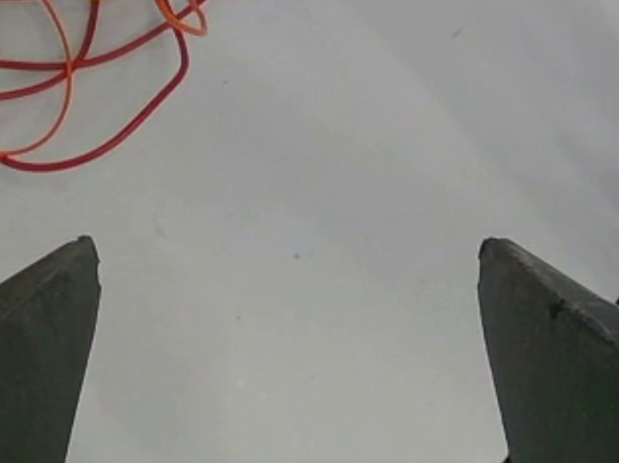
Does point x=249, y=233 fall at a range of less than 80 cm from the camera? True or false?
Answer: True
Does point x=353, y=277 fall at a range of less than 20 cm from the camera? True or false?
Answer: False
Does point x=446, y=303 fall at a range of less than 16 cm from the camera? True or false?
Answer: False
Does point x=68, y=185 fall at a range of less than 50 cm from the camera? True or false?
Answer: True
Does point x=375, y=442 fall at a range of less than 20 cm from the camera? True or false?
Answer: False
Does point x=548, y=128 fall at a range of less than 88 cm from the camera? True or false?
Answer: True
